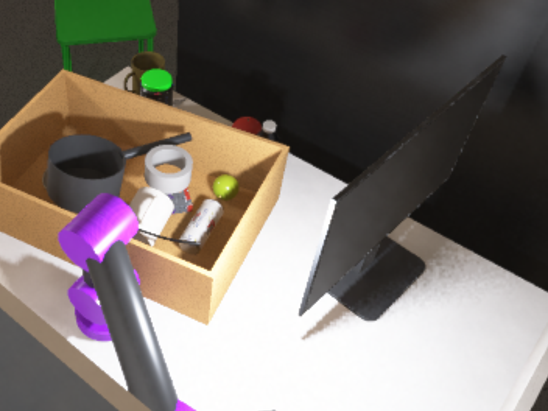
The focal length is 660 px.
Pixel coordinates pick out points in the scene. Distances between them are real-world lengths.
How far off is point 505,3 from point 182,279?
873 mm

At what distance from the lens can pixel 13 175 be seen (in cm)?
150.7

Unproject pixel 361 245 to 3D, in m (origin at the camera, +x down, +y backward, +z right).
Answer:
(0.075, -1.306, 0.161)

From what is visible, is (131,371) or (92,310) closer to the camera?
(131,371)

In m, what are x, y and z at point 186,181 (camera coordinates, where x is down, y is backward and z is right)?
(-0.052, -1.417, -0.190)

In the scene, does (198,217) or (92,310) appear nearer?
(92,310)

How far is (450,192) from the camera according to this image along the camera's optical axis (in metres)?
1.835

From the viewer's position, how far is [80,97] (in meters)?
1.608

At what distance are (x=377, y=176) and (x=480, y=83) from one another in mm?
318

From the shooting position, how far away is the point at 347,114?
1.867 meters

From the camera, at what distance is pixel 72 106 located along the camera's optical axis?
164.3 centimetres

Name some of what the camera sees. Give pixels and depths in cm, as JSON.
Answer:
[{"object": "monitor", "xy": [388, 206], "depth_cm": 129.0}, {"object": "can", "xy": [201, 226], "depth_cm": 145.0}, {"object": "mug", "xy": [150, 214], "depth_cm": 137.7}]

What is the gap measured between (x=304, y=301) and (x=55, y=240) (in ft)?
1.779

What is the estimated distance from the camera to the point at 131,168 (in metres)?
1.609

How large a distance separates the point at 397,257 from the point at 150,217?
553mm

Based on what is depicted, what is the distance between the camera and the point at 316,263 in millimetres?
1141

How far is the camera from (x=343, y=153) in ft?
6.438
